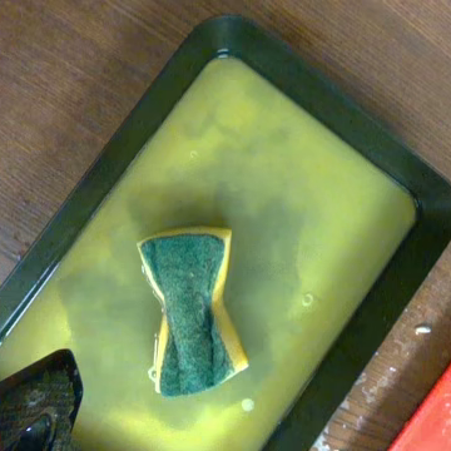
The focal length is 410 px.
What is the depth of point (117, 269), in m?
0.248
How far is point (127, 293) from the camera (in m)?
0.249
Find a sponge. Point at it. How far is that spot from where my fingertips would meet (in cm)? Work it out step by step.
Where the fingertips would meet: at (278, 370), depth ≈ 9.5 cm
Sponge: at (199, 358), depth ≈ 23.1 cm
Forward = object depth - fingertip depth = 23.1 - 9.5 = 13.6 cm
Right of the fingertips ≈ -4.6 cm
Down from the fingertips ≈ 4.1 cm
Straight-line distance = √(forward² + right² + down²) = √(13.6² + (-4.6)² + 4.1²) = 14.9 cm
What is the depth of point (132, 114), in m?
0.212
